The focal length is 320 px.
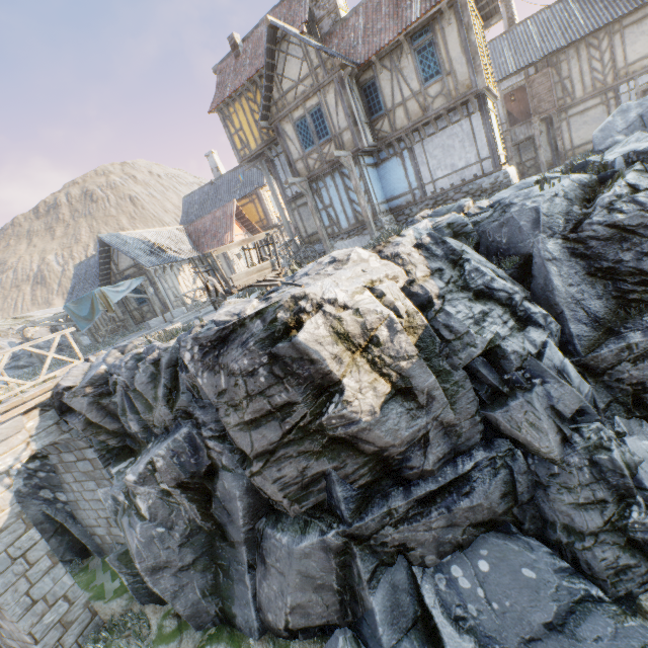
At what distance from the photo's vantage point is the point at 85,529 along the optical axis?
11.2m

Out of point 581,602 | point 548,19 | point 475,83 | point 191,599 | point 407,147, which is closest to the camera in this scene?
point 581,602

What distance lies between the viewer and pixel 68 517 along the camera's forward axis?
1110 centimetres

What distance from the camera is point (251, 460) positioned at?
6.47 m

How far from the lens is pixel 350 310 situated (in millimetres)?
5902

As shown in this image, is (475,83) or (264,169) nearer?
(475,83)

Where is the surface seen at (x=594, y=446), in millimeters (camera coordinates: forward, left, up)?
(6219, -5198, -2342)

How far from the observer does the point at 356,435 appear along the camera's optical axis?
6.22 metres

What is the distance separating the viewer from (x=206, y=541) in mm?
7449

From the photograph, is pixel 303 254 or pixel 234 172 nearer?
pixel 303 254

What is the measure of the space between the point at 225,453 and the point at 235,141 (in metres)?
18.2

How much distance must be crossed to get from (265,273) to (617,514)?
8.61 metres

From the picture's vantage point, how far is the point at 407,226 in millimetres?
11086

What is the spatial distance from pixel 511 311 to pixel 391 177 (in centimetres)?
1064

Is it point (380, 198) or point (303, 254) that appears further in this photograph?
point (303, 254)

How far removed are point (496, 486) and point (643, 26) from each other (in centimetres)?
2422

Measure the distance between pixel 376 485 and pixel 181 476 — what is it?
4243 millimetres

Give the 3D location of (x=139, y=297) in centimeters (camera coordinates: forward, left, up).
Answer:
(2034, 1160, 168)

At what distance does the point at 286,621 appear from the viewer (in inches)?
265

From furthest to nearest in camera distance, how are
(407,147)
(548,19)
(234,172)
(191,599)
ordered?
1. (234,172)
2. (548,19)
3. (407,147)
4. (191,599)

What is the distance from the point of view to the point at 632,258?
751cm

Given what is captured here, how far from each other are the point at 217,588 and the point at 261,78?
21.0 metres

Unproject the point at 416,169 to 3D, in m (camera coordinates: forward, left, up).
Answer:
(14.66, -4.19, 6.99)
